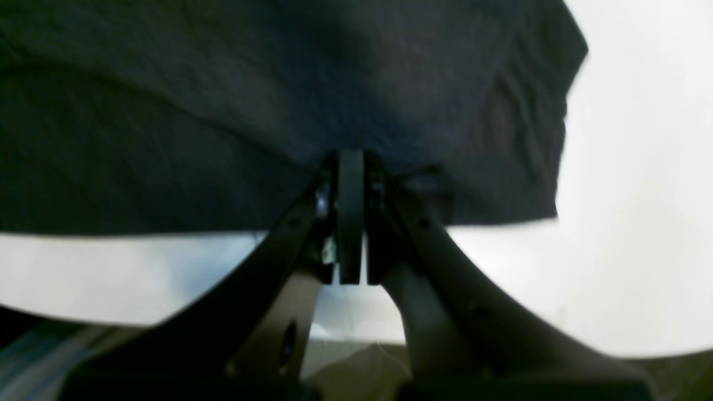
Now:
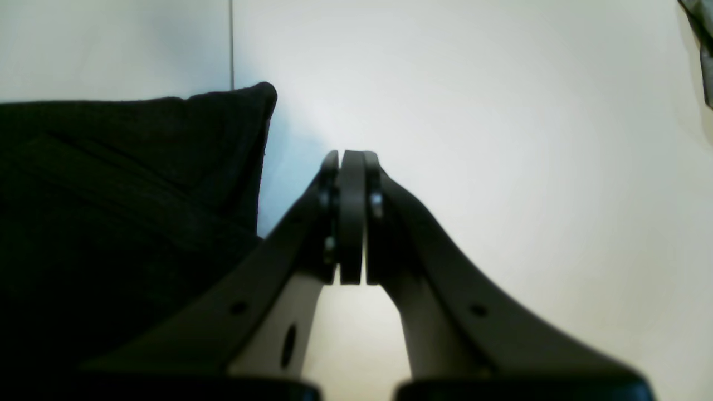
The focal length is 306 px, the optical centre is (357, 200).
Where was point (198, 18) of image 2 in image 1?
out of view
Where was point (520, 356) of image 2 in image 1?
on the gripper
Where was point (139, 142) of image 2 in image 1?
out of view
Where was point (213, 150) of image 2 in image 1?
out of view
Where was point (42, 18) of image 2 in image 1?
out of view
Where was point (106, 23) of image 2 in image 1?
out of view
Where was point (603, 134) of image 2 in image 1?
out of view
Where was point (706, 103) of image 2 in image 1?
out of view
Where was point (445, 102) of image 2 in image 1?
out of view
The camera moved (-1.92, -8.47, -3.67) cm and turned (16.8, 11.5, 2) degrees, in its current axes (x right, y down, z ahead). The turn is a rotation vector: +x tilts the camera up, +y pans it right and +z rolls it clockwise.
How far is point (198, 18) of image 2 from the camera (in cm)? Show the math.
In image 1: out of view, so can't triangulate
Depth ~ 18.5 cm
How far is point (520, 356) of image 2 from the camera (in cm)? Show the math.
In image 1: it moves with the camera, so can't triangulate
Depth ~ 4.7 cm
